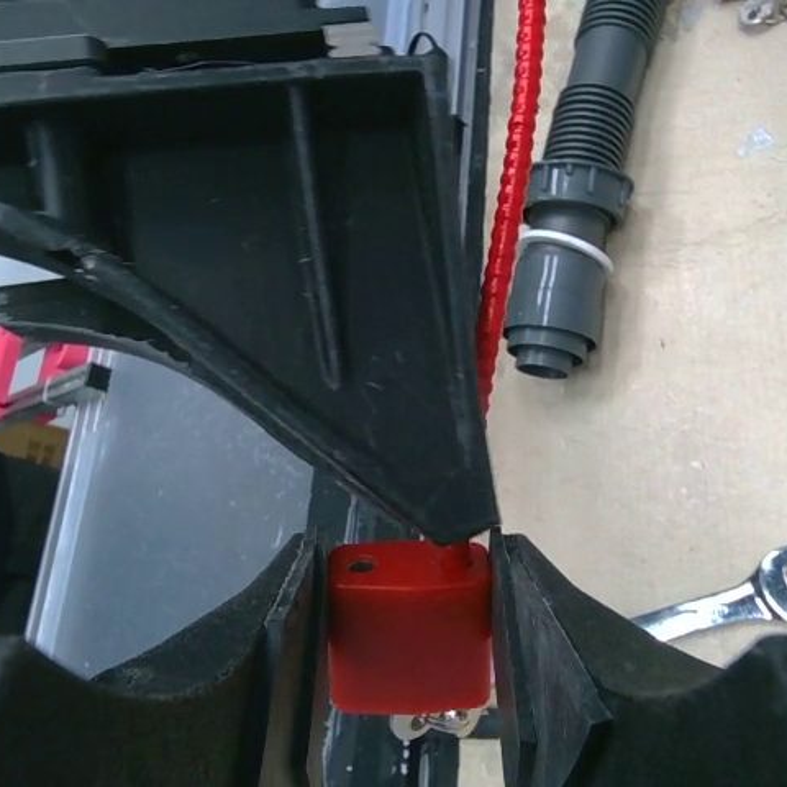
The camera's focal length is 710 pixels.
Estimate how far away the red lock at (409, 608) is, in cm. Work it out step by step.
True span ~ 3.4 cm
Edges: (409, 541), (409, 714)
Apparent span = 714 - 541 = 173 px
Distance = focal length * true span / apparent span = 710 * 3.4 / 173 = 14.0 cm
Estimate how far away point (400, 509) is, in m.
0.126
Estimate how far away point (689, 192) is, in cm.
39.2
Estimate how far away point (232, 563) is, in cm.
57.2
